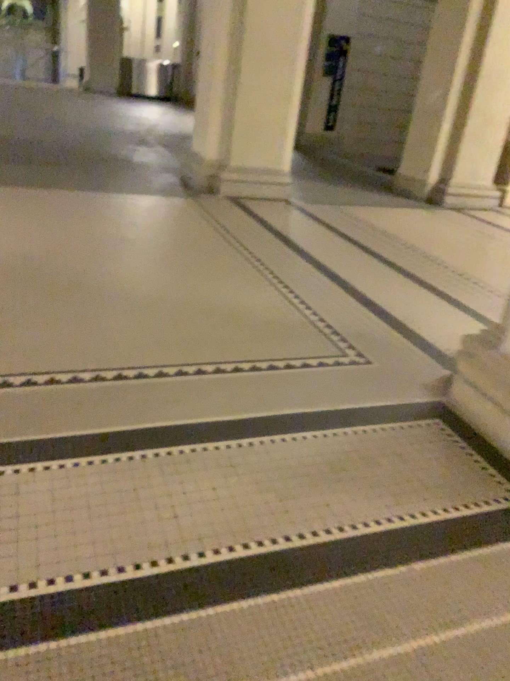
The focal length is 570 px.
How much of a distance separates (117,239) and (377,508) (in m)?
2.70

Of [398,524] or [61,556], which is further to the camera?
[398,524]

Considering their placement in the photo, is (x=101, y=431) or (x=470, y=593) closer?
(x=470, y=593)

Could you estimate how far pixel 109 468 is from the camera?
1.69 metres

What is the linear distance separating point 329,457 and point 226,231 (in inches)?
108

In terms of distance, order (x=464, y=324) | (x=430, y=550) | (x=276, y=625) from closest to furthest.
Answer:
(x=276, y=625)
(x=430, y=550)
(x=464, y=324)

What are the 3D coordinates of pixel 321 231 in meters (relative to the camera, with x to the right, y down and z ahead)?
(0.55, -0.83, 4.68)

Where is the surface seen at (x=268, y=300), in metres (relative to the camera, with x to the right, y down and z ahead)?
(0.08, -0.18, 3.12)

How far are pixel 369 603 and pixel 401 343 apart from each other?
5.33ft

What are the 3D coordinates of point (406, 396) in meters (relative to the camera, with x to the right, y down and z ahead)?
(0.62, 0.26, 2.30)

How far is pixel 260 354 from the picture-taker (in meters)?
2.50

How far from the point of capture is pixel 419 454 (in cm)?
196

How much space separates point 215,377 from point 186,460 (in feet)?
1.76

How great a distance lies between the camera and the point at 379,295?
3449 millimetres

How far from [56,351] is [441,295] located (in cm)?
238

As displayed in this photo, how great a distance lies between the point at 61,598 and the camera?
1.27m

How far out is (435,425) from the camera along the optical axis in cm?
215

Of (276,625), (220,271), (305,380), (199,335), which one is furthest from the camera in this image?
(220,271)

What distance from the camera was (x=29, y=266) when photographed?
312 centimetres

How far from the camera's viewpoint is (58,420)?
1866mm

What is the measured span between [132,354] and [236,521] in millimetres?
1010

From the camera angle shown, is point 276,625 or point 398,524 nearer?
point 276,625

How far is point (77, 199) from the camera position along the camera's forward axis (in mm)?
4609
